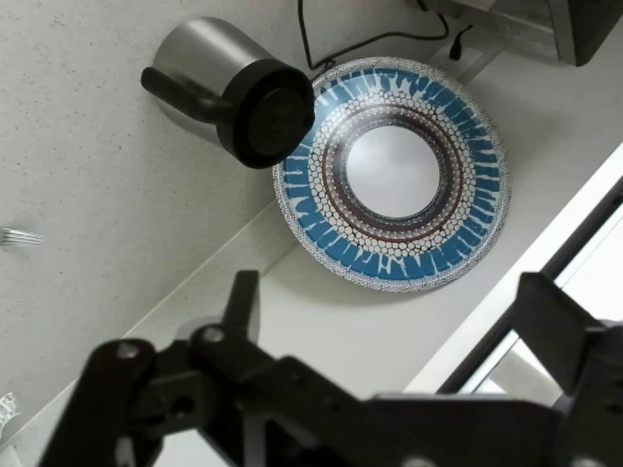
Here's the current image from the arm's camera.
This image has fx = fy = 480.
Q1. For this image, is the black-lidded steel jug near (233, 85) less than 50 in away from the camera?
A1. Yes.

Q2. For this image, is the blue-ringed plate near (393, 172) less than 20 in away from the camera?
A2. No.

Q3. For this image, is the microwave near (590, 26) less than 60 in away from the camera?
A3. Yes.

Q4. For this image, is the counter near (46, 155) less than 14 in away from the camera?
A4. No.

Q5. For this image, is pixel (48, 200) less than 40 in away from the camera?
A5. Yes.

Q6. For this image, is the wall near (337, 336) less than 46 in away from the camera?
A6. Yes.

